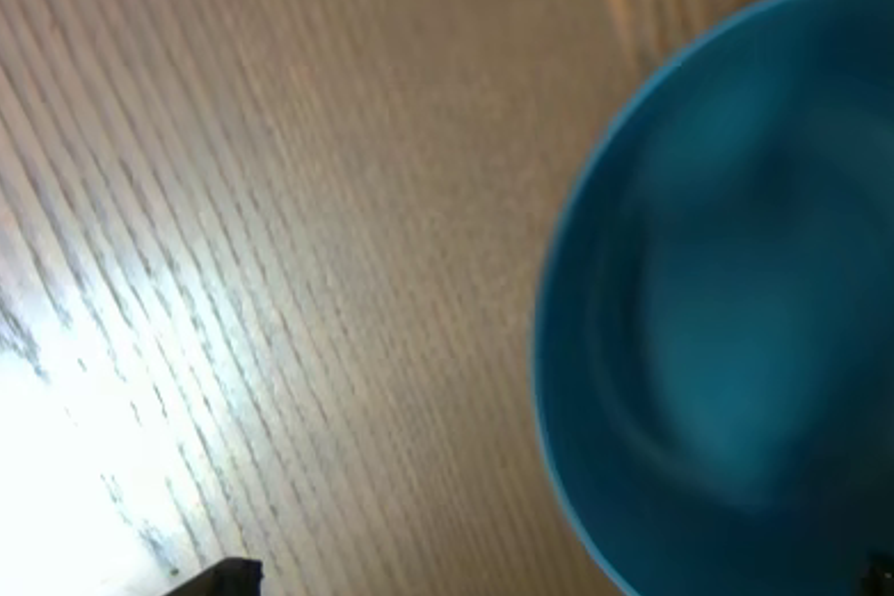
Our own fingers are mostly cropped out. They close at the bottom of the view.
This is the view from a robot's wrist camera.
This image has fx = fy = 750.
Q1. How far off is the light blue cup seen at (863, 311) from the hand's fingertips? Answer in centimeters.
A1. 18.4 cm.

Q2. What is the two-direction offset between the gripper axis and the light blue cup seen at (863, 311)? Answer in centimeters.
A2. 10.6 cm to the right; 2.8 cm down.

